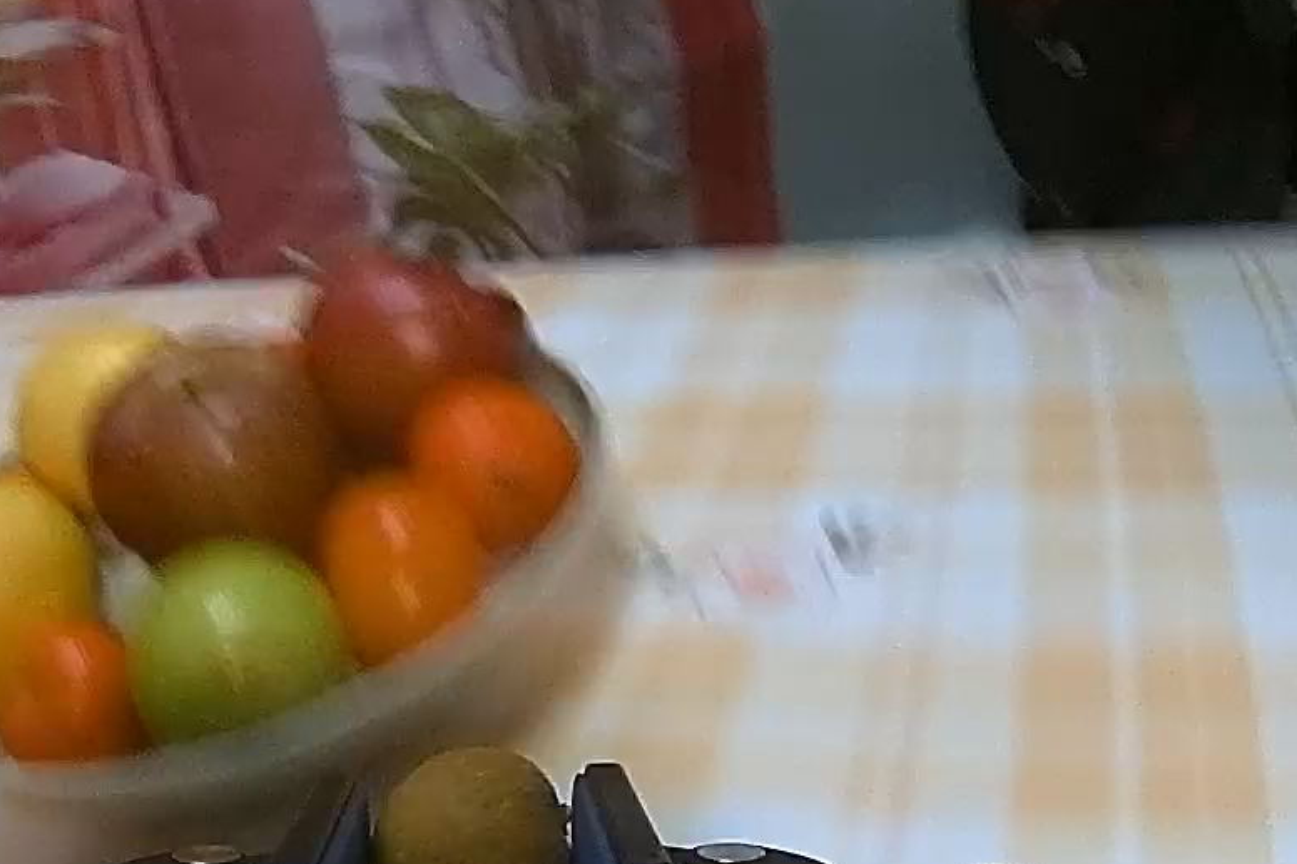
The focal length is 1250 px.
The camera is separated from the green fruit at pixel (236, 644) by 23.0 cm.
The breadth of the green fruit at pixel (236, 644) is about 4.3 cm.
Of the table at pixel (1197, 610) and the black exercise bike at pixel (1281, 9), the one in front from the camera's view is the table.
